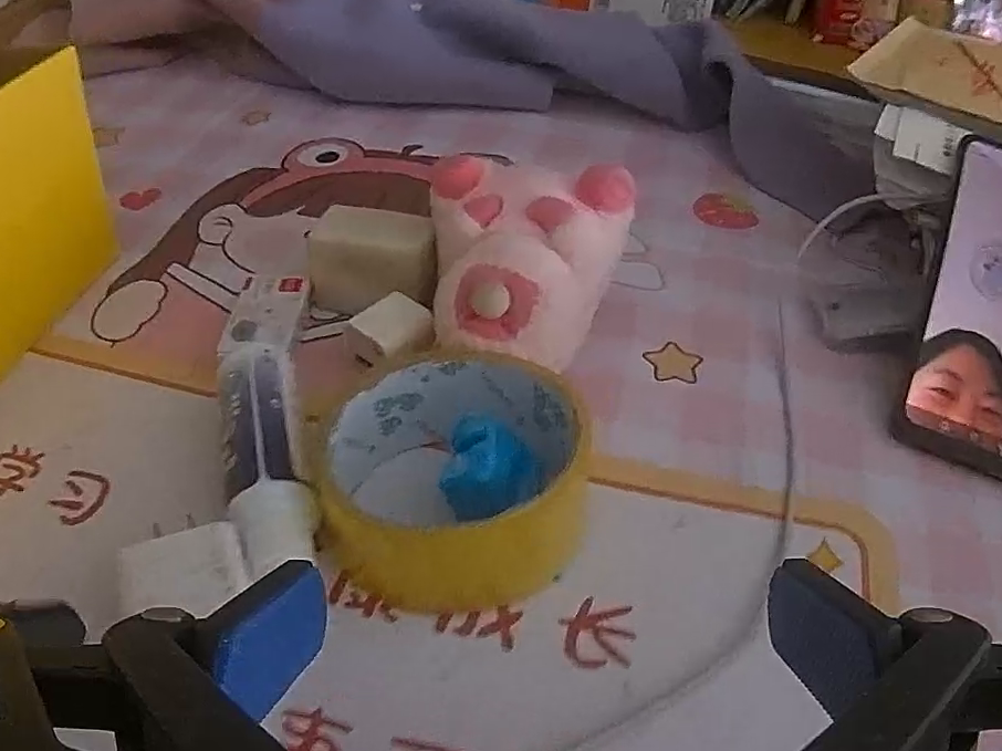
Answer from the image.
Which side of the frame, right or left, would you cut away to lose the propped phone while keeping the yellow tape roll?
Right.
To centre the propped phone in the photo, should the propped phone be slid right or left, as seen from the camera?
Left.
